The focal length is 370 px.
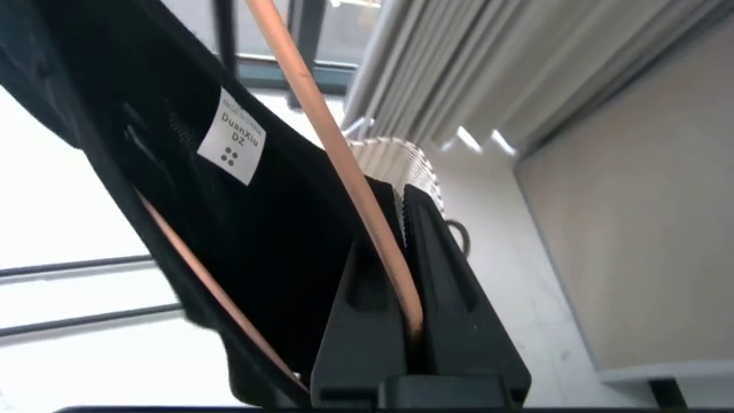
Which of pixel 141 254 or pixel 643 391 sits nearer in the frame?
pixel 141 254

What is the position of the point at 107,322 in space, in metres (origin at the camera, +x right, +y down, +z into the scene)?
(-0.641, 0.294, 0.910)

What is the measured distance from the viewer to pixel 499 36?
1.045 metres

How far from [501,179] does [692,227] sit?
0.631m

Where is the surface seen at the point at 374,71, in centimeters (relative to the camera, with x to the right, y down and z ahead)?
(3.0, -40.7, 113.2)

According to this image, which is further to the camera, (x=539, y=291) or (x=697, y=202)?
(x=539, y=291)

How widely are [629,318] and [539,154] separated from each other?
656mm

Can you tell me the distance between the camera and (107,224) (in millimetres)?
991

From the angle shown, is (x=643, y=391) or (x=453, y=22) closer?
(x=453, y=22)

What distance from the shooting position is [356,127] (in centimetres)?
135.2

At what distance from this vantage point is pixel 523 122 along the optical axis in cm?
142.6

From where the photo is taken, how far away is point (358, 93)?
1218mm

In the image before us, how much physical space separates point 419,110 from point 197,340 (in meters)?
0.970

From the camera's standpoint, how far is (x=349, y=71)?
1.372 meters

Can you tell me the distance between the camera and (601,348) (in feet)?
4.192

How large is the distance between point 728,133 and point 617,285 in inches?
21.15

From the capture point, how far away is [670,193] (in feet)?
3.617

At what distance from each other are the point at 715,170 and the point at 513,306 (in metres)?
0.700

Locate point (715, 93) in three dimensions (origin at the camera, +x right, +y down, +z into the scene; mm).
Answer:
(976, -310, 1018)

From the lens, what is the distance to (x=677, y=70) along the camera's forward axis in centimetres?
109.2

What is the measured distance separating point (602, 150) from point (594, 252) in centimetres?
35.6
